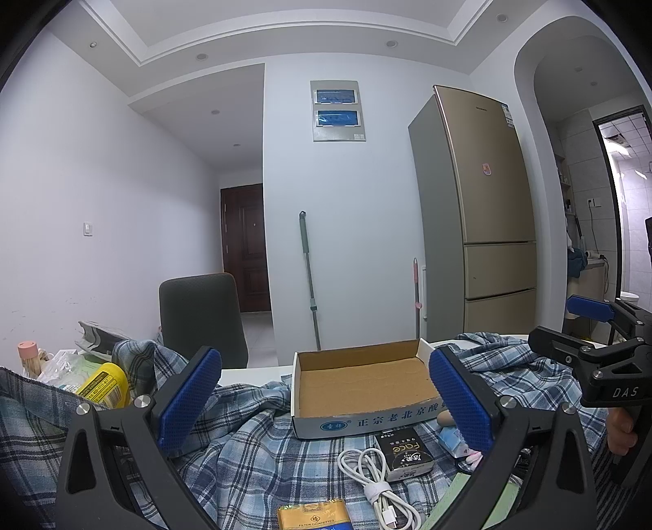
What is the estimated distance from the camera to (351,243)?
1458 mm

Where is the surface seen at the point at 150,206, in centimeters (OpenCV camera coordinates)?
(-169.4, -66.9, 192.4)

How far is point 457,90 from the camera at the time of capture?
2.948ft

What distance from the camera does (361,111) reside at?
4.537 feet

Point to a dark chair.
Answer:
[201,314]

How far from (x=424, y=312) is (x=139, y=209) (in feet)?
8.086

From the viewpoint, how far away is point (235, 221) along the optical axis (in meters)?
3.915

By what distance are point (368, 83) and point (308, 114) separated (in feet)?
1.705

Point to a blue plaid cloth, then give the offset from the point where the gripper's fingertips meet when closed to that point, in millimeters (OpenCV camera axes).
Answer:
[261,456], offset (-69, 161, 81)

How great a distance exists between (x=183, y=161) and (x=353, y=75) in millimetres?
2289

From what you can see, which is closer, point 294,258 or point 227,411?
point 227,411

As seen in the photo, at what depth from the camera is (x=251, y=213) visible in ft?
12.738

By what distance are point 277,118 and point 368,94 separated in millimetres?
643

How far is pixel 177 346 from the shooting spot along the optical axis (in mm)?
913

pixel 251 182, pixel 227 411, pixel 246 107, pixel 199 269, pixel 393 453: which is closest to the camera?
pixel 393 453

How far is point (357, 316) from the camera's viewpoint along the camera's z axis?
1492 millimetres

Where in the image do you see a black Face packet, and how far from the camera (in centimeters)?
(403, 452), 19.7 centimeters

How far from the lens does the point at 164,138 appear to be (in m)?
2.002

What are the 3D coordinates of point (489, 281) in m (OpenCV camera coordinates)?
(0.764, 0.029, 0.993)

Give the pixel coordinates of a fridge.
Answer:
[481,228]

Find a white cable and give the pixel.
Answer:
[375, 477]

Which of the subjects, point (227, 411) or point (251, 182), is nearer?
point (227, 411)

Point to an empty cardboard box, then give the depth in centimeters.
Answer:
(362, 377), 40.5 centimeters
